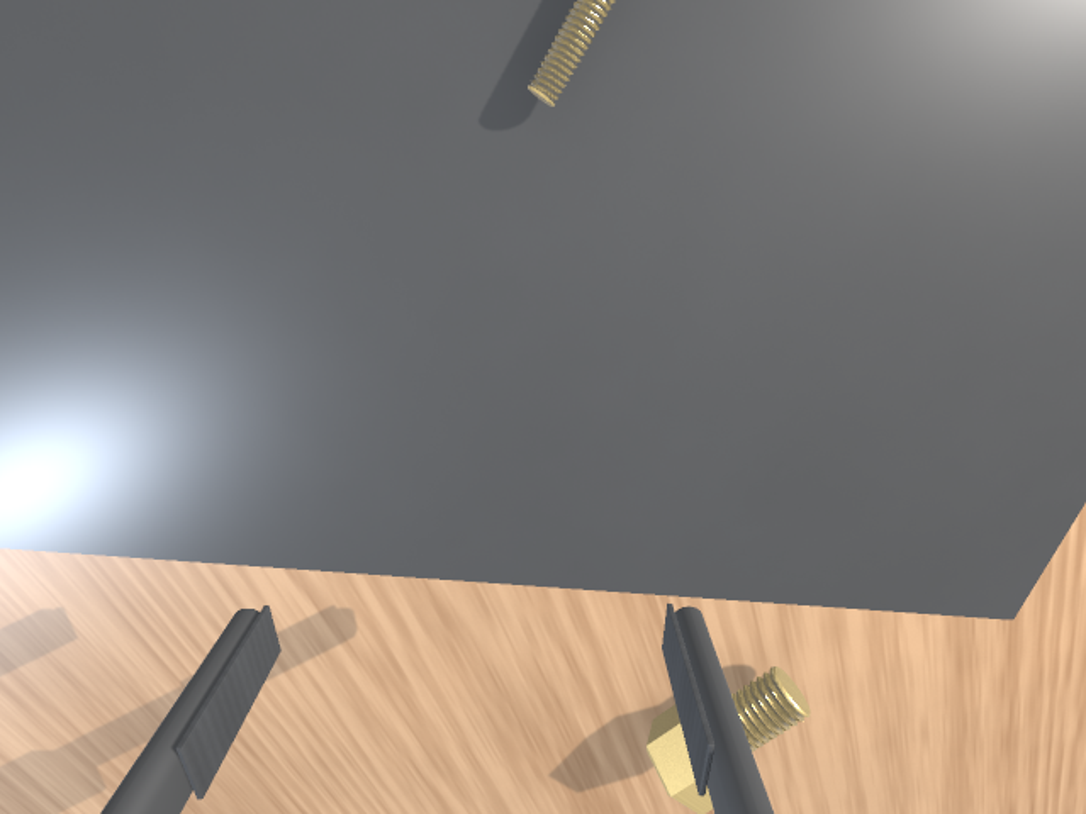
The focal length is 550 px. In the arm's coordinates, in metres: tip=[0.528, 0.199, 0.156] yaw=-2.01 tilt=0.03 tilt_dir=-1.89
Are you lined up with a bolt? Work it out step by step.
Bolt: pixel (757, 716)
Going straight down, the gripper lands at: (486, 479)
Gap right in the image: about 0.097 m
Gap up in the image: about -0.091 m
Image right, in the arm's axes = (cos(yaw), sin(yaw)) = (cos(-2.01), sin(-2.01)) = (-0.425, -0.905)
Image up, in the arm's axes = (-sin(yaw), cos(yaw)) = (0.905, -0.425)
Move = gap right * image right + gap up * image up = 0.097 * (-0.425, -0.905) + (-0.091) * (0.905, -0.425) = (-0.124, -0.049) m
Target = tip + move = (0.528, 0.199) + (-0.124, -0.049) = (0.404, 0.150) m
Distance to move = sqrt((-0.124)^2 + (-0.049)^2) = 0.133 m
Lined up (within 0.02 m)? 0.133 >= 0.02, so no
